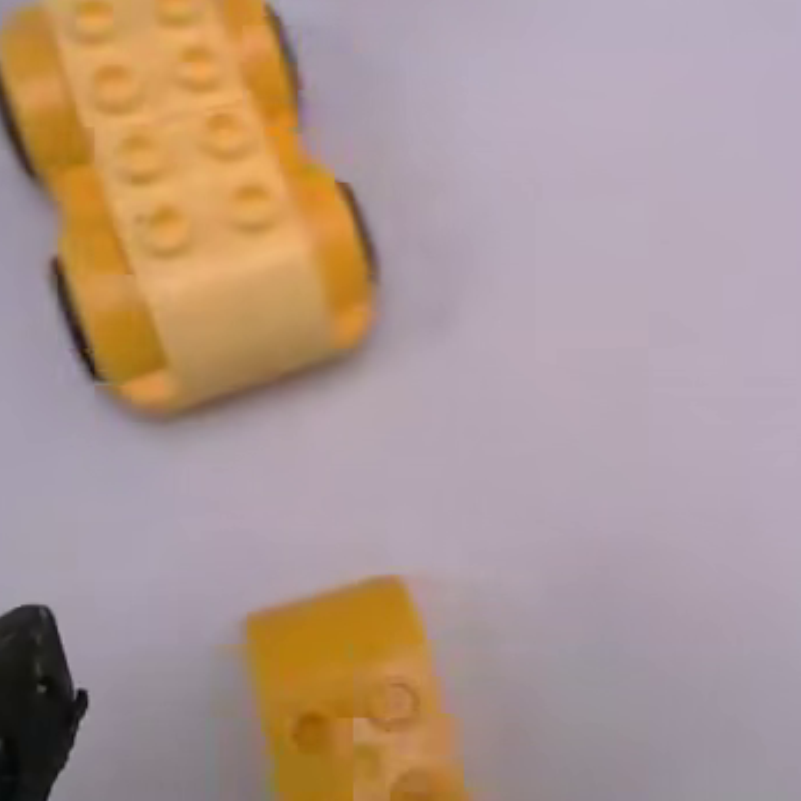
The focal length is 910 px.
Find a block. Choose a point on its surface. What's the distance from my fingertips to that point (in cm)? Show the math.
Where the fingertips would meet: at (510, 654), depth ≈ 9.5 cm
Block: at (358, 728), depth ≈ 15.6 cm
Ahead = object depth - fingertip depth = 15.6 - 9.5 = 6.1 cm
Right of the fingertips ≈ -2.6 cm
Down from the fingertips ≈ 3.5 cm
Straight-line distance = sqrt(ahead^2 + right^2 + down^2) = sqrt(6.1^2 + (-2.6)^2 + 3.5^2) = 7.5 cm
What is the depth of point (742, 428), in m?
0.22
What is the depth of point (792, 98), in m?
0.26
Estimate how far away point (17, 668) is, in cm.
8.6
